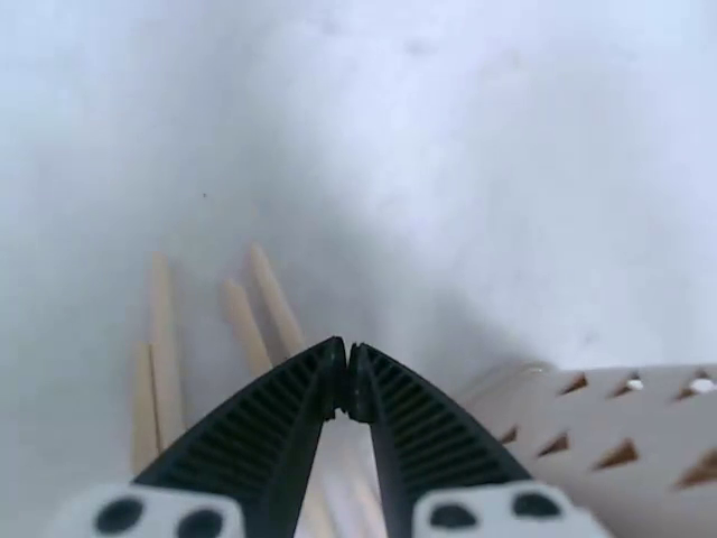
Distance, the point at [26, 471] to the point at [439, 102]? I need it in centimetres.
15.0 cm.
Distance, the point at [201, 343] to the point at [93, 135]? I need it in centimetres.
5.8 cm.
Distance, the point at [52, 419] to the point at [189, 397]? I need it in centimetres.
3.0 cm.
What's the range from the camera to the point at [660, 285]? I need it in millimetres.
193 mm.
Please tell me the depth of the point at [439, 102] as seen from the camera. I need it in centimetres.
16.5 cm.
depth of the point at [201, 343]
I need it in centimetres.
13.0 cm.
